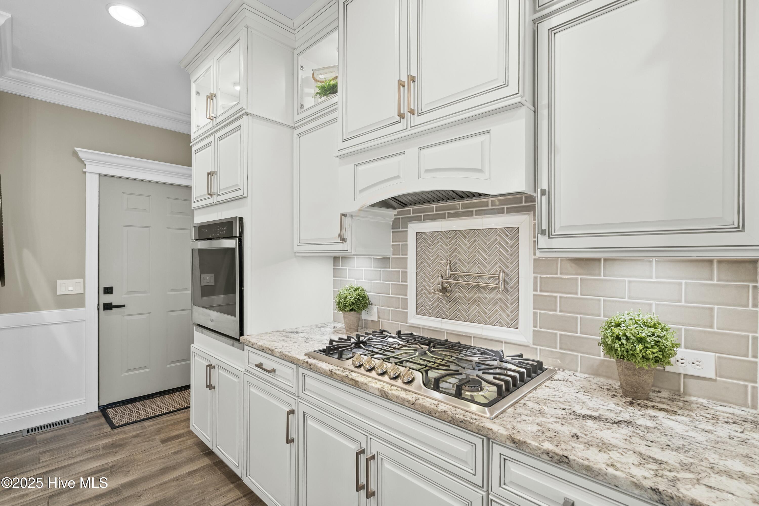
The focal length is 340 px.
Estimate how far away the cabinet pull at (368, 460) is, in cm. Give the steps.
Edge pixels: (370, 454), (370, 497)
Physical size ≈ 15.4 cm
Size in the image = 497 − 454 = 43 px
Distance = focal length × physical size / size in the image = 340 × 15.4 / 43 = 121.8 cm
